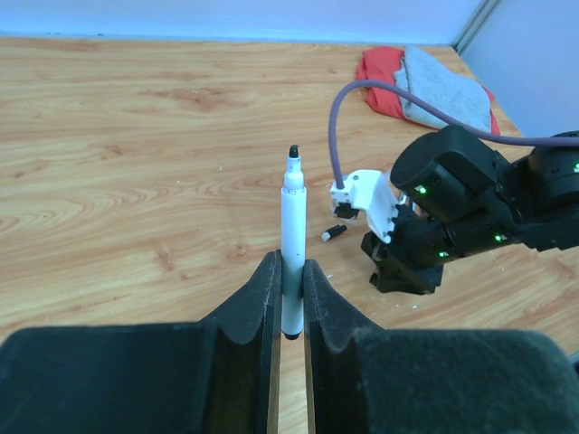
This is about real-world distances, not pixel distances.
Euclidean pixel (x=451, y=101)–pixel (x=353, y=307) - 0.72 metres
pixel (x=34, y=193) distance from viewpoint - 0.42 metres
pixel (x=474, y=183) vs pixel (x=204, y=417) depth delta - 0.24 metres
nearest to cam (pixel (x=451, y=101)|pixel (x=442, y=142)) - Pixel (x=442, y=142)
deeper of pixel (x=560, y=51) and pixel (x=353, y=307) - Pixel (x=560, y=51)
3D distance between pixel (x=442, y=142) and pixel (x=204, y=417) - 0.28 metres
